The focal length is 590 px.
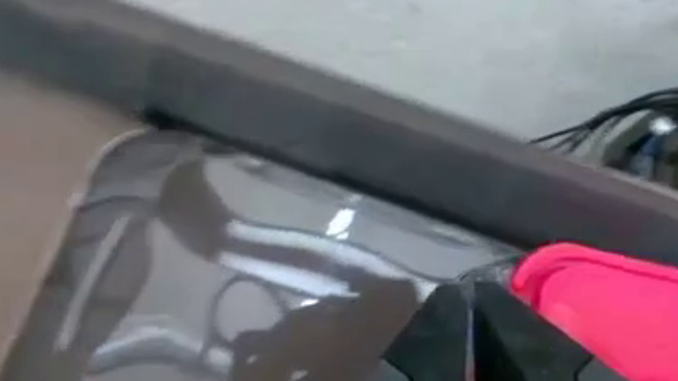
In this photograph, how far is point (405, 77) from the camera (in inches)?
44.61

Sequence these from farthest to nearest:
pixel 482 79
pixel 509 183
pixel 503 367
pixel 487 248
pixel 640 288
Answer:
pixel 482 79 > pixel 487 248 > pixel 509 183 > pixel 640 288 > pixel 503 367

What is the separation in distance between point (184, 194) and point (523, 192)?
0.356ft

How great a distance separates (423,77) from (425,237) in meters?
0.979

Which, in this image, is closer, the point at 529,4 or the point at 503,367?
the point at 503,367

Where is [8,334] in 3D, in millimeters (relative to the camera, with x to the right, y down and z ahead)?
(-101, 44, 192)

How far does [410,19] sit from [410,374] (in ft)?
3.781

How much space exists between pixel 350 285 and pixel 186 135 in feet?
0.241

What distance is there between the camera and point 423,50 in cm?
114.1

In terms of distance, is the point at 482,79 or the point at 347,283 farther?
the point at 482,79

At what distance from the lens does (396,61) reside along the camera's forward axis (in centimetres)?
114.1

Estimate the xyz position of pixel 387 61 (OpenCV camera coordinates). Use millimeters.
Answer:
(97, -250, 1142)

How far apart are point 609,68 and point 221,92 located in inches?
43.73

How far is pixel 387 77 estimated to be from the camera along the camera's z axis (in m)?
1.136

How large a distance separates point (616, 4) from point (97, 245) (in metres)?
1.197

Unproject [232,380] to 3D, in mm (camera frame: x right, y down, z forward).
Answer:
(-33, 59, 187)

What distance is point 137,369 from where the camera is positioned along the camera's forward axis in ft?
0.621

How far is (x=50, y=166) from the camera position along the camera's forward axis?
200 mm

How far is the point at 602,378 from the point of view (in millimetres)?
65

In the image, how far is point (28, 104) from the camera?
0.662 feet

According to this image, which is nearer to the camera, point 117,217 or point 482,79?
point 117,217

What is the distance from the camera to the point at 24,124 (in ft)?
0.660

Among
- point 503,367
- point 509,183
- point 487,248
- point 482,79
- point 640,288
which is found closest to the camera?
point 503,367
